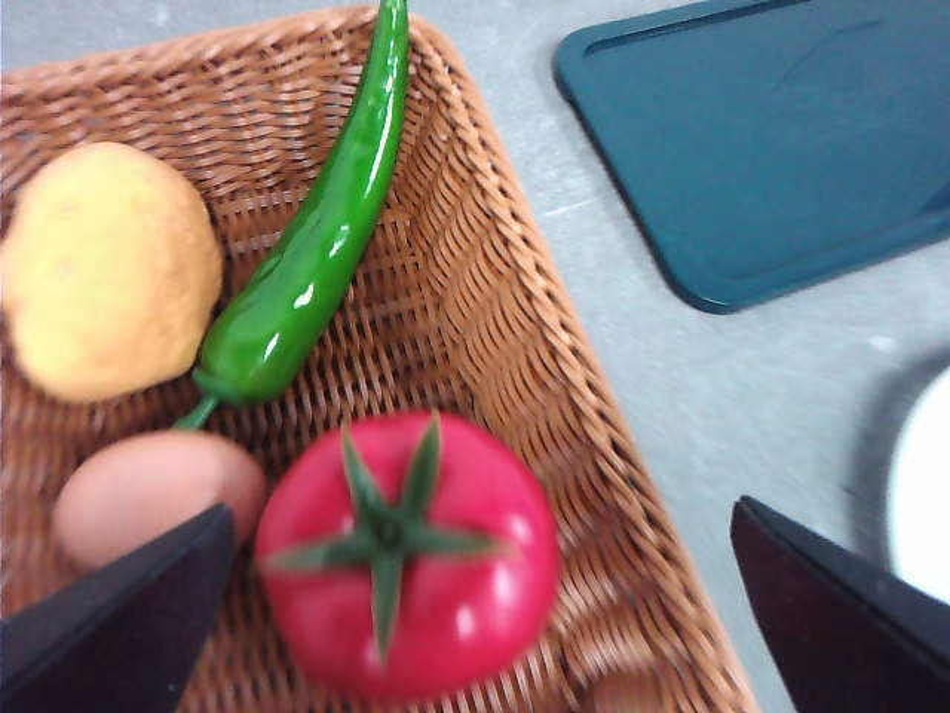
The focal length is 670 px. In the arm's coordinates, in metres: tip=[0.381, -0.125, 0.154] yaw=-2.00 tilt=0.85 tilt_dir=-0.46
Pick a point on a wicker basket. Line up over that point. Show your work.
Wicker basket: at (549, 373)
Where the gripper would land: (485, 570)
Error right in the picture ≈ 0.022 m
Error up in the picture ≈ 0.064 m
Picture right, in the arm's axes = (cos(yaw), sin(yaw)) = (cos(-2.00), sin(-2.00)) = (-0.416, -0.909)
Picture up, in the arm's axes = (-sin(yaw), cos(yaw)) = (0.909, -0.416)
Move = error right × picture right + error up × picture up = 0.022 × (-0.416, -0.909) + 0.064 × (0.909, -0.416) = (0.049, -0.047) m
Goal = tip + move = (0.381, -0.125) + (0.049, -0.047) = (0.430, -0.172) m
Length of the move = √(0.049² + (-0.047)²) = 0.068 m
Lined up before moving (within 0.02 m)? 0.068 ≥ 0.02, so no
